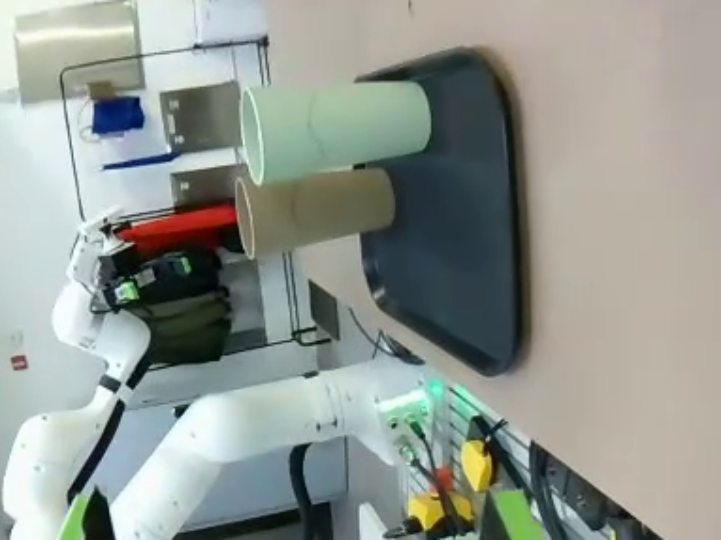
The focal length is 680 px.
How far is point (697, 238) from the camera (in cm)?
30.1
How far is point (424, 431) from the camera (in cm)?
104.5
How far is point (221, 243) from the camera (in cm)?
425.4
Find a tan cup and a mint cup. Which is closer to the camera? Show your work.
Tan cup: pixel (332, 206), depth ≈ 67.8 cm
Mint cup: pixel (298, 130), depth ≈ 54.1 cm
Compare the depths: 54.1 < 67.8
Answer: mint cup
